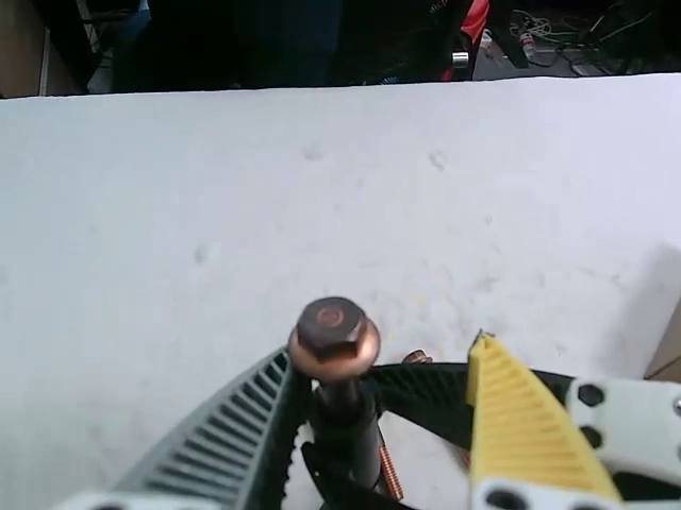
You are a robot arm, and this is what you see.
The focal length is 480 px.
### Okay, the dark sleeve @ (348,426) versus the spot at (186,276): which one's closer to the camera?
the dark sleeve @ (348,426)

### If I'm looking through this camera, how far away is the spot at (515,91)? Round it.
0.48 m

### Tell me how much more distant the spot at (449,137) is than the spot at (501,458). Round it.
0.35 m

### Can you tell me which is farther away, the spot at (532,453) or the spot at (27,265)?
the spot at (27,265)

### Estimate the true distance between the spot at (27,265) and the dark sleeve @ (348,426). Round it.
0.30 m

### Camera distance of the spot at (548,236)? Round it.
0.36 m

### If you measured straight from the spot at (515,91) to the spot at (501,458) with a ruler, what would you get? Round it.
0.46 m

